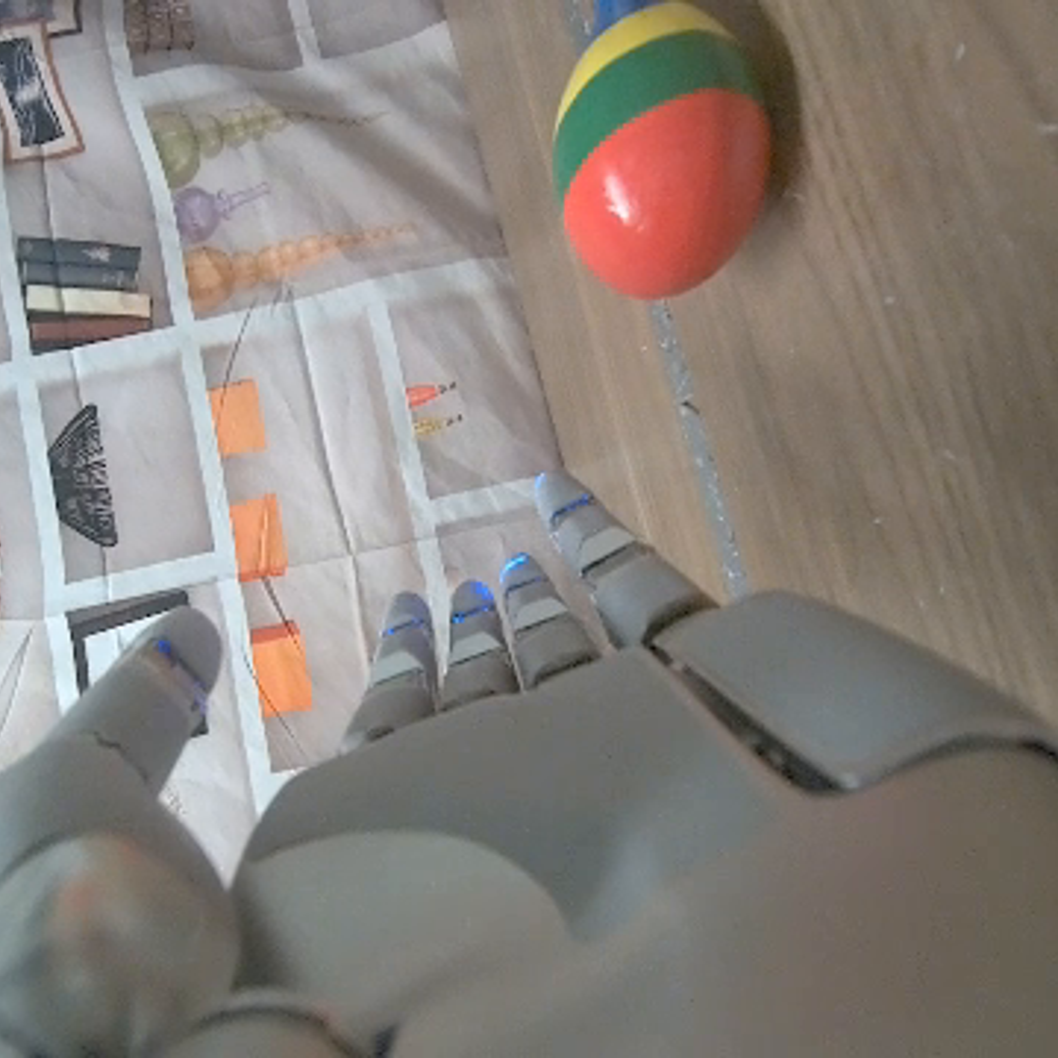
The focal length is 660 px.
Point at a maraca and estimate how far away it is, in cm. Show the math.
Position in the image: (665, 121)
Edge pixels: (556, 149), (771, 149)
Apparent size = 771 - 556 = 215 px
Actual size ≈ 5.3 cm
Depth = focal length * actual size / apparent size = 660 * 5.3 / 215 = 16.3 cm
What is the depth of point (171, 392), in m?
0.54
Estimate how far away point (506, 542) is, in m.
0.52
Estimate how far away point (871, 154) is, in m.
0.15
